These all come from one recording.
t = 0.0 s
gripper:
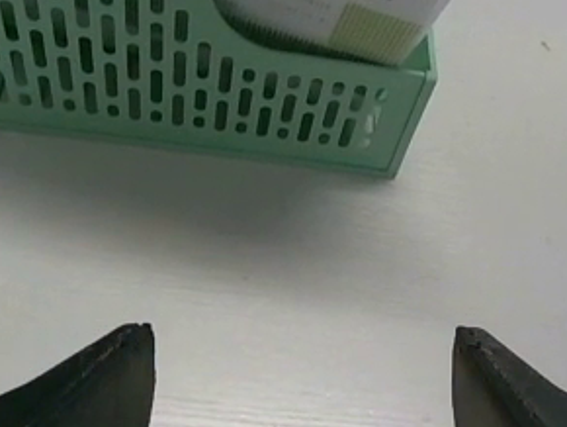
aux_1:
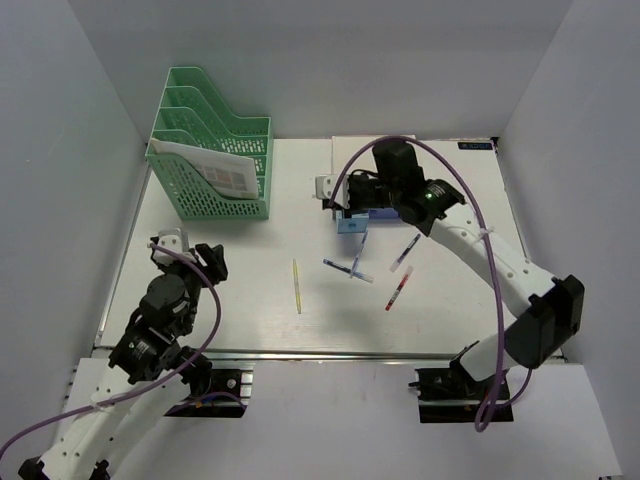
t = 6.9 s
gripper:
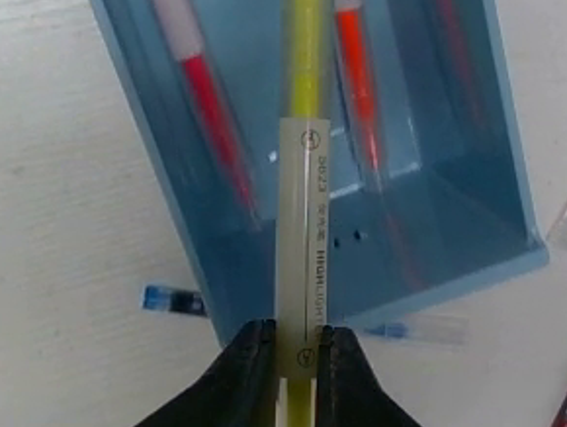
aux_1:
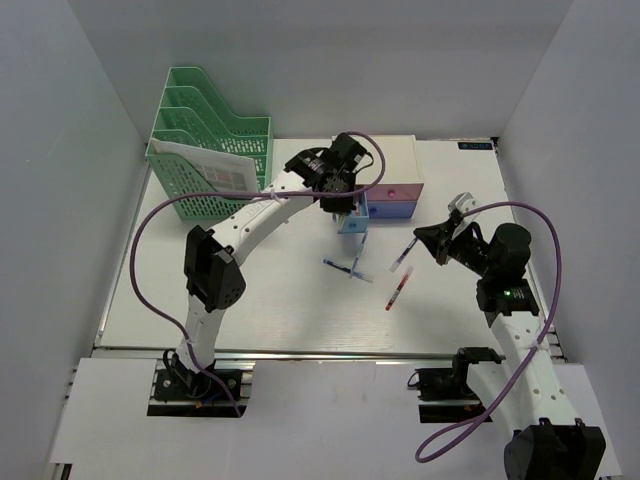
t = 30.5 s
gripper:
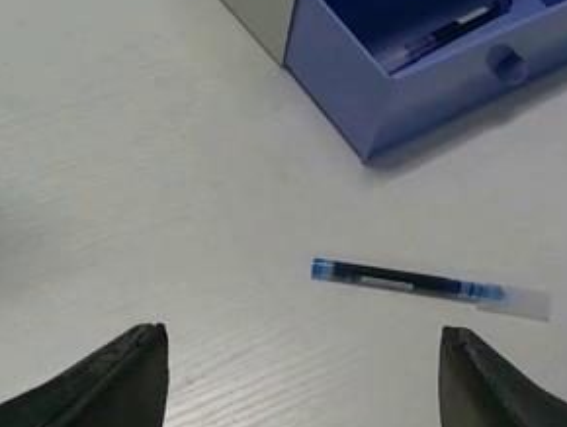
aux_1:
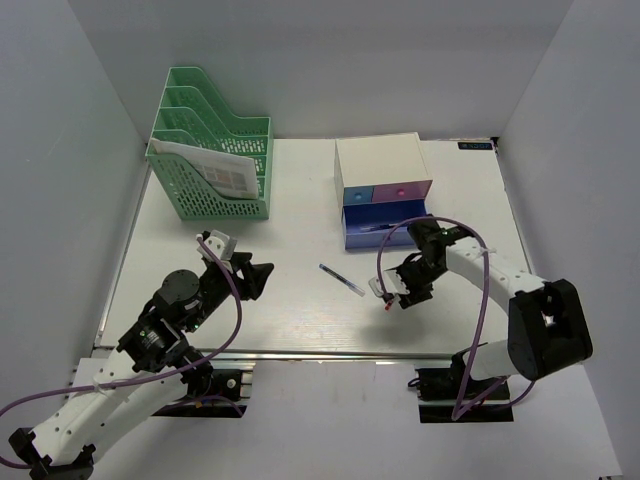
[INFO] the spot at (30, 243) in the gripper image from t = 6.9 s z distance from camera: 30.7 centimetres
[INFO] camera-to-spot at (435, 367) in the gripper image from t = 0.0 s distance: 41.1 centimetres
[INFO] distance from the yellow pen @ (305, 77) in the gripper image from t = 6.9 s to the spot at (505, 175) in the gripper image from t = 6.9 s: 5.6 centimetres
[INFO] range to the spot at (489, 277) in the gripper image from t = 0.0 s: 44.8 centimetres
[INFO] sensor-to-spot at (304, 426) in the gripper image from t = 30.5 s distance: 38.3 centimetres
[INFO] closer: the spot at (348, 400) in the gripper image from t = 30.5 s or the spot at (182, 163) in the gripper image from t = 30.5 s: the spot at (348, 400) in the gripper image from t = 30.5 s
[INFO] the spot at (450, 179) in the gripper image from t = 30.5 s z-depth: 48.6 centimetres
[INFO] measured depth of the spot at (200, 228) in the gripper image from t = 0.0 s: 43.9 centimetres
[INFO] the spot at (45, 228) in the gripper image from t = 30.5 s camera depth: 42.4 centimetres
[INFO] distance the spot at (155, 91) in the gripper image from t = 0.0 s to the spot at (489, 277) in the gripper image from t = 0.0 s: 22.0 centimetres
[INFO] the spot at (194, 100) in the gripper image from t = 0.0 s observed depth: 43.3 centimetres
